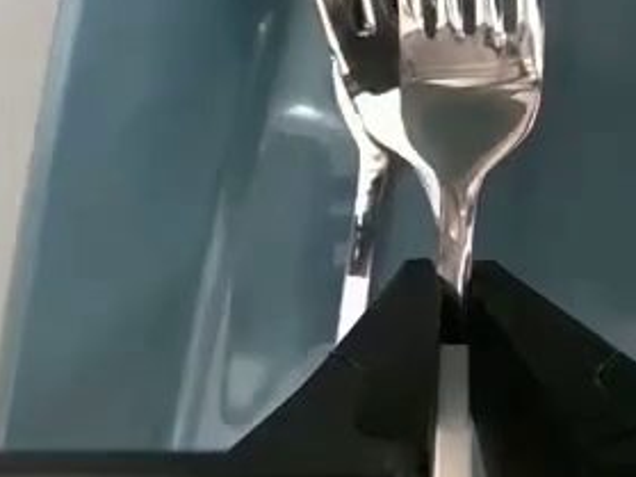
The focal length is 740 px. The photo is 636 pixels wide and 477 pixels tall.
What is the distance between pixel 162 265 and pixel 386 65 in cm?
5.6

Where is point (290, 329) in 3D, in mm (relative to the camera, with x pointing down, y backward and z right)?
(18, -151, -5)

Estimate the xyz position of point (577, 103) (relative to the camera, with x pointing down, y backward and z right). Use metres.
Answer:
(-0.024, -0.129, 0.047)

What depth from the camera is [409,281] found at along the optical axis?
96 mm

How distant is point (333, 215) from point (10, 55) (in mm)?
72

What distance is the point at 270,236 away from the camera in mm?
147

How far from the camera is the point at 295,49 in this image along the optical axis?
140 millimetres

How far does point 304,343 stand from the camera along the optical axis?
0.15 meters

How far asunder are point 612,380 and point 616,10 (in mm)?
76

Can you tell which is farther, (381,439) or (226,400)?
(226,400)

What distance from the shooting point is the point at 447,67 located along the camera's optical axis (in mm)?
104

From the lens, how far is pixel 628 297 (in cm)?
13.4

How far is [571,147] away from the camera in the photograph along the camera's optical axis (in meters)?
0.13

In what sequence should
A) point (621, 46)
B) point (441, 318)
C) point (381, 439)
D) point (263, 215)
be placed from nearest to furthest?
1. point (381, 439)
2. point (441, 318)
3. point (621, 46)
4. point (263, 215)

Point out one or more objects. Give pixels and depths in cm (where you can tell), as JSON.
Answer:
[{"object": "blue-grey bin", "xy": [128, 110]}, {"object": "fork", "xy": [457, 42], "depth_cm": 10.4}]

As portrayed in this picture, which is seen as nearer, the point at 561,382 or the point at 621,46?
the point at 561,382

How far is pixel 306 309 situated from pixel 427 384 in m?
0.08

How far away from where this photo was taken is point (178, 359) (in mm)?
151
